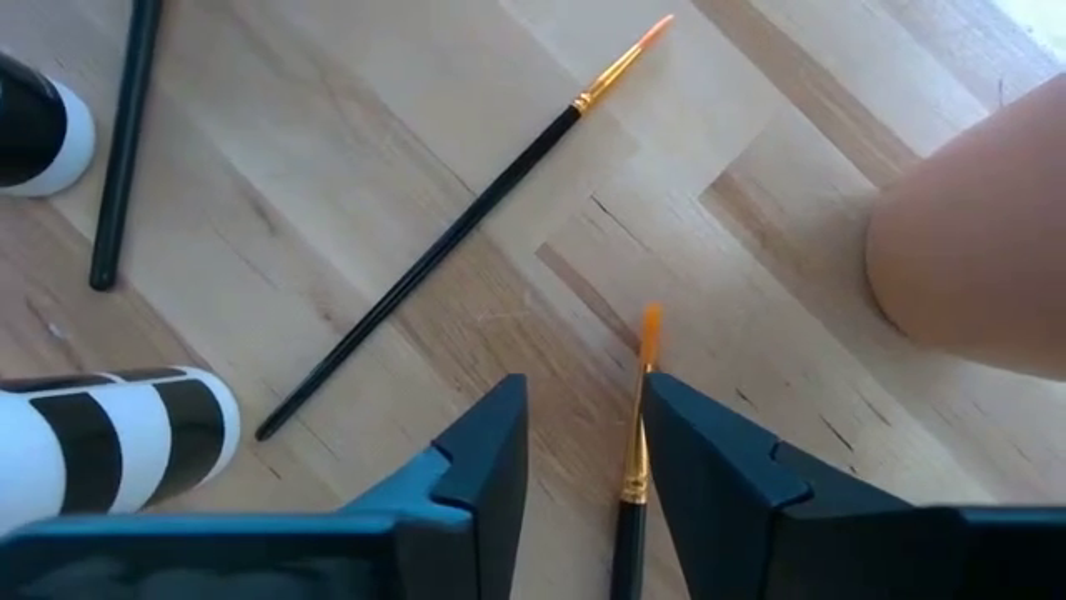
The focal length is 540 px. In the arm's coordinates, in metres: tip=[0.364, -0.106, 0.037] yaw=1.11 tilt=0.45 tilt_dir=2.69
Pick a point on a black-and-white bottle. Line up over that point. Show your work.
Black-and-white bottle: at (45, 117)
Going straight down, the gripper lands at: (583, 382)
Offset right in the image ~ -0.139 m
Offset up in the image ~ 0.069 m
Image right, in the arm's axes = (cos(yaw), sin(yaw)) = (cos(1.11), sin(1.11)) = (0.445, 0.896)
Image up, in the arm's axes = (-sin(yaw), cos(yaw)) = (-0.896, 0.445)
Move = offset right * image right + offset up * image up = -0.139 * (0.445, 0.896) + 0.069 * (-0.896, 0.445) = (-0.124, -0.094) m
New position = tip + move = (0.364, -0.106) + (-0.124, -0.094) = (0.240, -0.200) m
Length of the move = sqrt((-0.124)**2 + (-0.094)**2) = 0.156 m
Lined up before moving (within 0.02 m)? 0.156 >= 0.02, so no
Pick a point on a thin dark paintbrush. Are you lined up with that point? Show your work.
Thin dark paintbrush: at (590, 97)
Going straight down, the gripper lands at: (583, 382)
Offset right in the image ~ 0.002 m
Offset up in the image ~ 0.085 m
Image right, in the arm's axes = (cos(yaw), sin(yaw)) = (cos(1.11), sin(1.11)) = (0.445, 0.896)
Image up, in the arm's axes = (-sin(yaw), cos(yaw)) = (-0.896, 0.445)
Move = offset right * image right + offset up * image up = 0.002 * (0.445, 0.896) + 0.085 * (-0.896, 0.445) = (-0.075, 0.040) m
New position = tip + move = (0.364, -0.106) + (-0.075, 0.040) = (0.289, -0.066) m
Length of the move = sqrt((-0.075)**2 + 0.040**2) = 0.085 m
Lined up (within 0.02 m)? 0.085 >= 0.02, so no
